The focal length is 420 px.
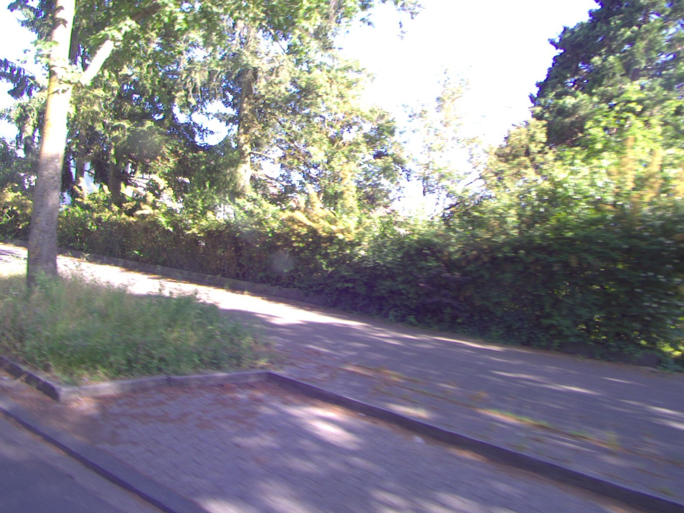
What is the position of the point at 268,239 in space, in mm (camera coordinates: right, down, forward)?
(-1925, -423, 10993)

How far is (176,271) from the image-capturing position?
1272cm

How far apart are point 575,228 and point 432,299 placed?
2.80 m

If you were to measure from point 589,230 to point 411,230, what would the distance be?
331cm

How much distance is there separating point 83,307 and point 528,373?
5897mm

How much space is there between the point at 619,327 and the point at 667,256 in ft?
8.02

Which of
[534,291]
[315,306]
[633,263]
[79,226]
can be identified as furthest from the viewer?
[79,226]

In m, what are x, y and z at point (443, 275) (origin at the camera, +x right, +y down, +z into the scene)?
(1.94, 0.34, 8.11)

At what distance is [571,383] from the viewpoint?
218 inches

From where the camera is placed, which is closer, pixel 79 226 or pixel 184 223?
pixel 184 223

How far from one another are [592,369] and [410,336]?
2810 mm

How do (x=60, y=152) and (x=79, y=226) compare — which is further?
(x=79, y=226)

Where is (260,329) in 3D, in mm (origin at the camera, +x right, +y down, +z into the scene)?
(-1287, 1111, 6566)

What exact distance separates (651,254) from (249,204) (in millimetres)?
9135

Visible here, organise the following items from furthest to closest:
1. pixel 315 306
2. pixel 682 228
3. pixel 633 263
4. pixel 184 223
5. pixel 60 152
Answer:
pixel 184 223 → pixel 315 306 → pixel 633 263 → pixel 682 228 → pixel 60 152

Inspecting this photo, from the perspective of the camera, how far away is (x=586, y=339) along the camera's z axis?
7399 millimetres

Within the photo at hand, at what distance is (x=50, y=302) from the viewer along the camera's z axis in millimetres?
4751

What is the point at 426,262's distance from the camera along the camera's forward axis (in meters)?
8.89

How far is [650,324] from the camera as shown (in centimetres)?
709

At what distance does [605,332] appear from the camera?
7.29 m

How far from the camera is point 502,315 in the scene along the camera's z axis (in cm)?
809

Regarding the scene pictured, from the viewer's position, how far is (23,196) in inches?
858

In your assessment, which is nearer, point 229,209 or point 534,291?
point 534,291
